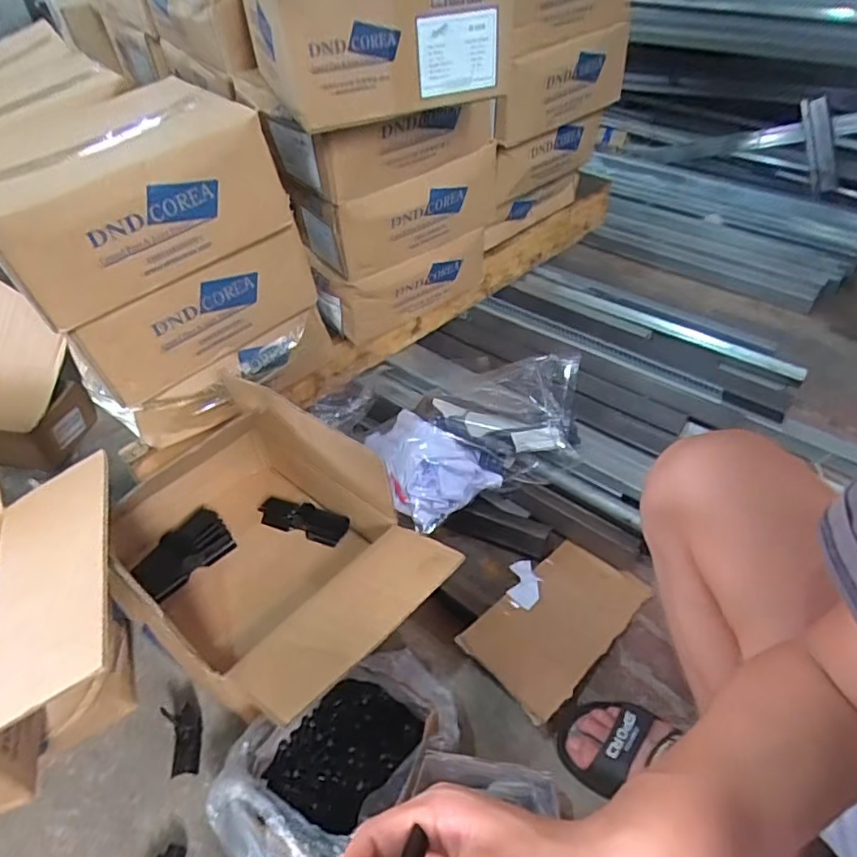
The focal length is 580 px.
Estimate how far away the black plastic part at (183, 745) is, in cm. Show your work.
Opposite edges: (186, 703), (196, 775)
Actual span ≈ 8.8 cm
Span in pixels = √((196 − 186)² + (775 − 703)²) = 73 px
Distance from the camera = focal length × actual span ÷ span in pixels = 580 × 8.8 ÷ 73 = 69.9 cm
